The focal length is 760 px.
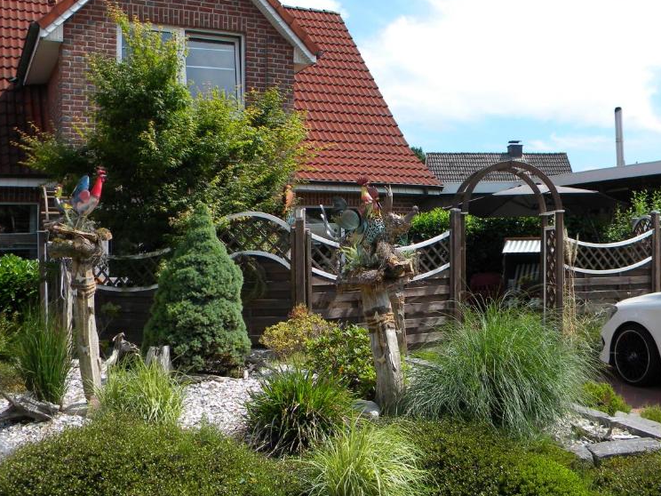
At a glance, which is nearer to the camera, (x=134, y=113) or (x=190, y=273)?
(x=190, y=273)

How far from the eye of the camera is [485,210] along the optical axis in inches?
585

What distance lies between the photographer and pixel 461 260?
954 centimetres

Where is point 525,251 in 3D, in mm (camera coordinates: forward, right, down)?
(12359, 3202, 53)

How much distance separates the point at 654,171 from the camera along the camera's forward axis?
14.1m

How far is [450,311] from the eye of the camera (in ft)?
31.2

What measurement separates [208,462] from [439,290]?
5527mm

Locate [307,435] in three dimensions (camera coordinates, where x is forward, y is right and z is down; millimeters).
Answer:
(5069, -153, 1268)

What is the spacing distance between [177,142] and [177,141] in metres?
0.01

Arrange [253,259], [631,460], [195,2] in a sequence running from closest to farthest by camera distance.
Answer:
1. [631,460]
2. [253,259]
3. [195,2]

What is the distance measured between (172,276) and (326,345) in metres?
1.84

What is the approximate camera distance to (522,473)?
443 centimetres

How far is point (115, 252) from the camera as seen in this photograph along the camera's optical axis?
9.41 m

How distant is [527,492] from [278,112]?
27.0 feet

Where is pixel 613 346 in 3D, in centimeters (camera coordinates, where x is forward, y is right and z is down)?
(888, 337, 117)

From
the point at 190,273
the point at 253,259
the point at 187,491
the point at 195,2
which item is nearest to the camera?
the point at 187,491

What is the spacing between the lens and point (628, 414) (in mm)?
6539

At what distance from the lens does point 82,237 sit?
5.89m

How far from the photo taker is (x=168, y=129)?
969 cm

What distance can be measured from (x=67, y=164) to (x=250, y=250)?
284 cm

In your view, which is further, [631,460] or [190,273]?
[190,273]

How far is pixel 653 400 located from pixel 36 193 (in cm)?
999

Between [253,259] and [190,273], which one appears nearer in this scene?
[190,273]
